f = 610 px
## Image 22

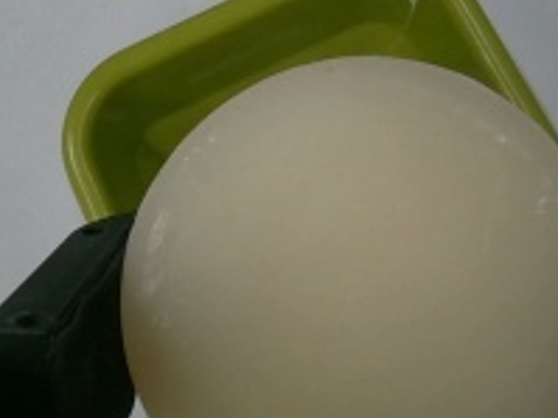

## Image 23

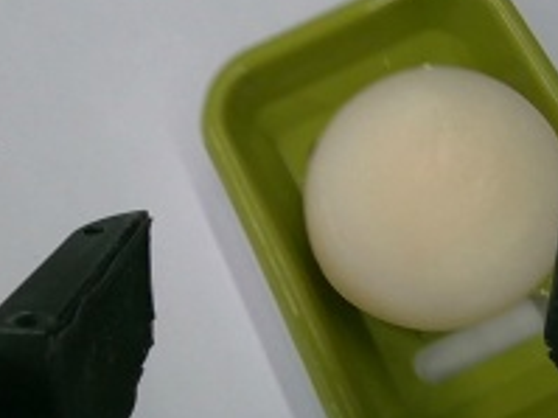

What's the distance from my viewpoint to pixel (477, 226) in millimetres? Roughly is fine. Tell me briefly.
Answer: In camera coordinates, pixel (477, 226) has a depth of 140 millimeters.
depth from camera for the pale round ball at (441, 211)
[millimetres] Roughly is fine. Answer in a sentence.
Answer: The z-distance from the camera to the pale round ball at (441, 211) is 141 millimeters.
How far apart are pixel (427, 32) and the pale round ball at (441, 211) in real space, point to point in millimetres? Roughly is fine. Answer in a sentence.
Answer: The straight-line distance between pixel (427, 32) and the pale round ball at (441, 211) is 68 millimeters.
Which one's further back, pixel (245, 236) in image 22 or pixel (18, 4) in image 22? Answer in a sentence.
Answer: Depth comparison of pixel (245, 236) in image 22 and pixel (18, 4) in image 22: the farther is pixel (18, 4) in image 22.
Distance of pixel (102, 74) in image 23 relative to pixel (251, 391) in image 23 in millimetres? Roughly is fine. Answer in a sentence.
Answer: A string stretched from pixel (251, 391) in image 23 to pixel (102, 74) in image 23 would measure 119 millimeters.
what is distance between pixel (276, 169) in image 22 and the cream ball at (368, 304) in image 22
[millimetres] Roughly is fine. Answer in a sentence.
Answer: The straight-line distance between pixel (276, 169) in image 22 and the cream ball at (368, 304) in image 22 is 19 millimeters.
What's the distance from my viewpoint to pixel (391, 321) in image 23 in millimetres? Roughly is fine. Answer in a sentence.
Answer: The camera is separated from pixel (391, 321) in image 23 by 152 millimeters.
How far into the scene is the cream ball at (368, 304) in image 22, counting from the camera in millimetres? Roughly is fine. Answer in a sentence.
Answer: The distance between the camera and the cream ball at (368, 304) in image 22 comes out to 71 millimeters.
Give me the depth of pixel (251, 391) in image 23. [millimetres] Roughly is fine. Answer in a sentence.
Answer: The picture puts pixel (251, 391) in image 23 at a depth of 182 millimeters.
